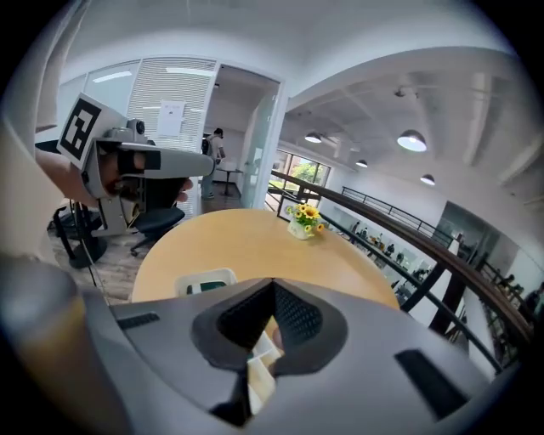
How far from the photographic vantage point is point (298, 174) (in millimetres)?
5268

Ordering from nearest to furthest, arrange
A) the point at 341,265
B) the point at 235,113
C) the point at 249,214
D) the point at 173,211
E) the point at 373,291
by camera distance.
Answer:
the point at 373,291 → the point at 341,265 → the point at 249,214 → the point at 173,211 → the point at 235,113

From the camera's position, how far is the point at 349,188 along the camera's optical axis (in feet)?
18.34

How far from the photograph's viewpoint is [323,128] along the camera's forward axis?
12.830 ft

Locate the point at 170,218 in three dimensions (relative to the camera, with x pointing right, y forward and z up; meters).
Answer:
(-0.972, 1.024, -0.027)

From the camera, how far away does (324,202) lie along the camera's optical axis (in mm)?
5586

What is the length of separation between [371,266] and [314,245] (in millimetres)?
313

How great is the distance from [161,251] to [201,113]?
5.180 feet

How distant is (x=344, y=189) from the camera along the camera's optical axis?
5874 mm

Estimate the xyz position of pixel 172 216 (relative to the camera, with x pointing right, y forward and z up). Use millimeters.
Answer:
(-974, 1061, -3)

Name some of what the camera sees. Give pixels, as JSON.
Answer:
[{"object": "container", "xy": [202, 279]}]

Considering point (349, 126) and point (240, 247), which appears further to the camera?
point (349, 126)

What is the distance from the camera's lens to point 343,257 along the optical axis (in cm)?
54.8

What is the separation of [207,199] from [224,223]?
8.470 ft

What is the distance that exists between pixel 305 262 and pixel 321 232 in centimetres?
33.7

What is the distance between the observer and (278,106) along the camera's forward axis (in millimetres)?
1369

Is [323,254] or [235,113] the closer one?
[323,254]

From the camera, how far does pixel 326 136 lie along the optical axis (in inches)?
140.57
